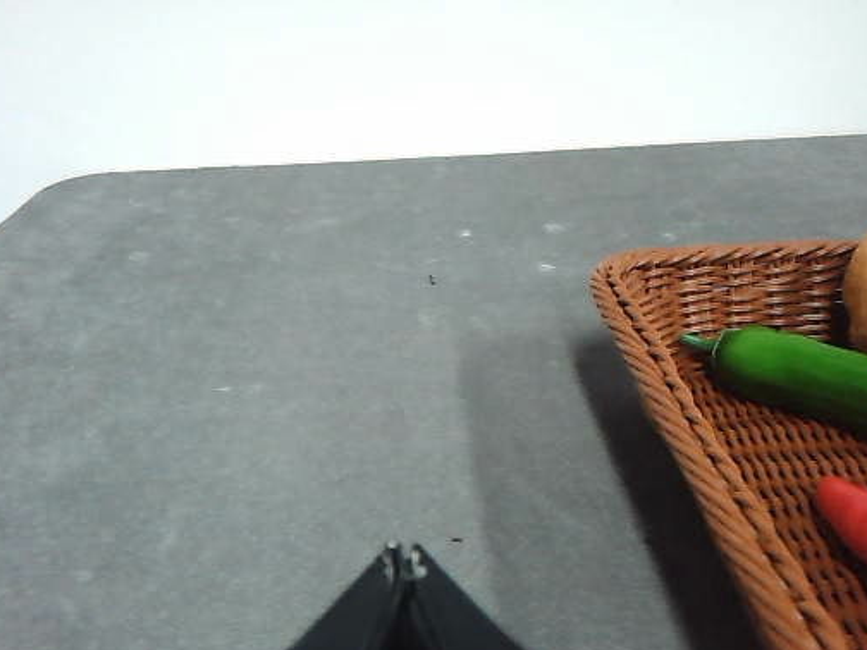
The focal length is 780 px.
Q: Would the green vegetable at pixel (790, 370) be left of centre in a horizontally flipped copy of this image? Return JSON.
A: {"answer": "yes"}
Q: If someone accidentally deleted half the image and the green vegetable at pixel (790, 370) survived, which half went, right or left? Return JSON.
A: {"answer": "left"}
